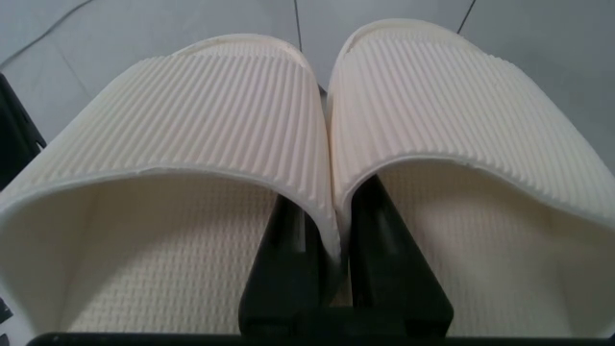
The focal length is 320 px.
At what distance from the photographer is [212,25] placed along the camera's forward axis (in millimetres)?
951

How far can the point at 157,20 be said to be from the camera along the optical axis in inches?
39.23

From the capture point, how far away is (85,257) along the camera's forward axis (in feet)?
0.38

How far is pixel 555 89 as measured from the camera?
275mm

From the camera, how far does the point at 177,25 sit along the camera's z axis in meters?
0.97

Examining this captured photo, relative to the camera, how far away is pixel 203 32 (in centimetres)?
94.9
